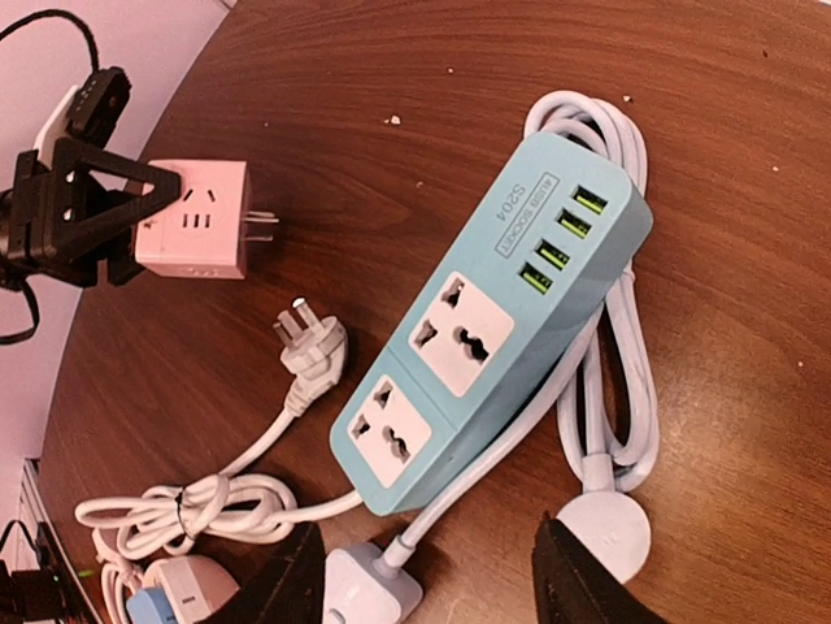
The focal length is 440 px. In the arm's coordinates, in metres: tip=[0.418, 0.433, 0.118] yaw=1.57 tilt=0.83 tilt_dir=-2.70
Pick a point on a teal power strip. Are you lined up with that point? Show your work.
Teal power strip: pixel (561, 221)
Going straight down, the gripper lands at: (525, 498)
Error right in the image ≈ 0.033 m
Error up in the image ≈ 0.098 m
Image right, in the arm's axes = (cos(yaw), sin(yaw)) = (cos(1.57), sin(1.57)) = (0.001, 1.000)
Image up, in the arm's axes = (-sin(yaw), cos(yaw)) = (-1.000, 0.001)
Move = error right × image right + error up × image up = 0.033 × (0.001, 1.000) + 0.098 × (-1.000, 0.001) = (-0.098, 0.033) m
Target = tip + move = (0.418, 0.433) + (-0.098, 0.033) = (0.320, 0.466) m
Length of the move = √((-0.098)² + 0.033²) = 0.103 m
Lined up (within 0.02 m)? 0.103 ≥ 0.02, so no
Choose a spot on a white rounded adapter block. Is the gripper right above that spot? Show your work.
White rounded adapter block: pixel (607, 520)
Going straight down, the gripper lands at: (525, 498)
Error right in the image ≈ 0.037 m
Error up in the image ≈ -0.006 m
Image right, in the arm's axes = (cos(yaw), sin(yaw)) = (cos(1.57), sin(1.57)) = (0.001, 1.000)
Image up, in the arm's axes = (-sin(yaw), cos(yaw)) = (-1.000, 0.001)
Move = error right × image right + error up × image up = 0.037 × (0.001, 1.000) + (-0.006) × (-1.000, 0.001) = (0.006, 0.037) m
Target = tip + move = (0.418, 0.433) + (0.006, 0.037) = (0.424, 0.470) m
Length of the move = √(0.006² + 0.037²) = 0.037 m
Lined up (within 0.02 m)? 0.037 ≥ 0.02, so no
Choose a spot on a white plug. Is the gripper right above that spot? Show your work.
White plug: pixel (368, 592)
Going straight down, the gripper lands at: (525, 498)
Error right in the image ≈ -0.063 m
Error up in the image ≈ -0.042 m
Image right, in the arm's axes = (cos(yaw), sin(yaw)) = (cos(1.57), sin(1.57)) = (0.001, 1.000)
Image up, in the arm's axes = (-sin(yaw), cos(yaw)) = (-1.000, 0.001)
Move = error right × image right + error up × image up = -0.063 × (0.001, 1.000) + (-0.042) × (-1.000, 0.001) = (0.042, -0.063) m
Target = tip + move = (0.418, 0.433) + (0.042, -0.063) = (0.460, 0.370) m
Length of the move = √(0.042² + (-0.063)²) = 0.076 m
Lined up (within 0.02 m)? 0.076 ≥ 0.02, so no
